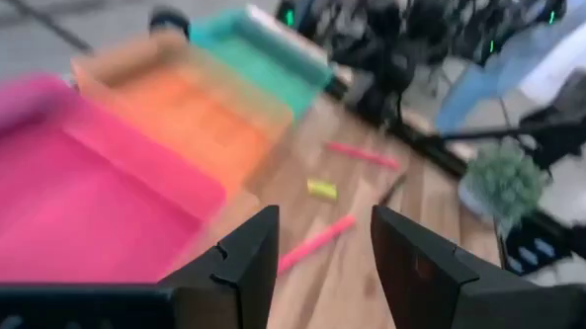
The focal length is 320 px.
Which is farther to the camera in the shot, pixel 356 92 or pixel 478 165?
pixel 356 92

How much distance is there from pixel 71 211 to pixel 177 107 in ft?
0.723

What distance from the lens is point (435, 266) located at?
6.7 cm

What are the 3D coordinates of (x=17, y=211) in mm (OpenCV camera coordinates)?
(-272, 47, 320)

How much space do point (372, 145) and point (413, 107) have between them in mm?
164

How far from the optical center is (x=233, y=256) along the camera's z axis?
0.069m

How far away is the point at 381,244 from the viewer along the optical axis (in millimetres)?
95

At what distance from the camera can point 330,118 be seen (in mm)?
673

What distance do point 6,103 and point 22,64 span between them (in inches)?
59.11

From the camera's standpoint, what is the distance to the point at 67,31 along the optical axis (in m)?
1.722

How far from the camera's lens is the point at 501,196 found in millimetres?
591

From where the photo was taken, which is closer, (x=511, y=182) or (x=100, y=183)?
(x=100, y=183)

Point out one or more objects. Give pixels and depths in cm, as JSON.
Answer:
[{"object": "pink bin", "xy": [72, 192], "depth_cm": 35.5}]

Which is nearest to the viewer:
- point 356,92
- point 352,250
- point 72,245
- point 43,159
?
point 72,245

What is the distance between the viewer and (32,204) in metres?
0.330

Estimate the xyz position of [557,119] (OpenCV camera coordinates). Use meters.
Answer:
(0.511, -0.088, 0.597)

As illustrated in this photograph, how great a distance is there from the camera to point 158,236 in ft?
1.190

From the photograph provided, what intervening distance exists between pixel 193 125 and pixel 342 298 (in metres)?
0.328
